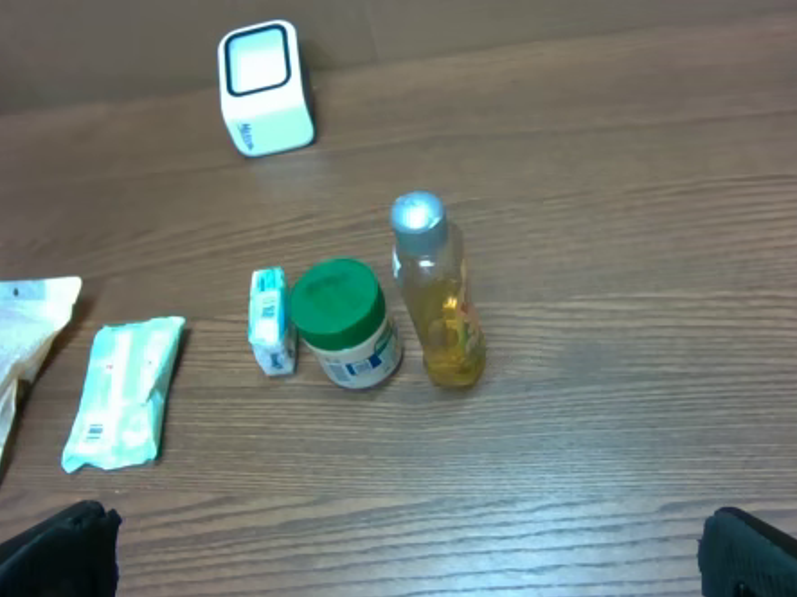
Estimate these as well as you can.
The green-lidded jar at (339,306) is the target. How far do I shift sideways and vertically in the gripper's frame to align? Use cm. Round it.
6 cm to the left, 9 cm down
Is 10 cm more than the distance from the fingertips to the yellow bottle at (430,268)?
No
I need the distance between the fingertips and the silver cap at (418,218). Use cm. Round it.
25 cm
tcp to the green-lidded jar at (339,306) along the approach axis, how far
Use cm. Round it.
30 cm
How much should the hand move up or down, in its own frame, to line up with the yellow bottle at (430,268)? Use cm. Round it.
4 cm down
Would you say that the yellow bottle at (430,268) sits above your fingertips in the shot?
Yes
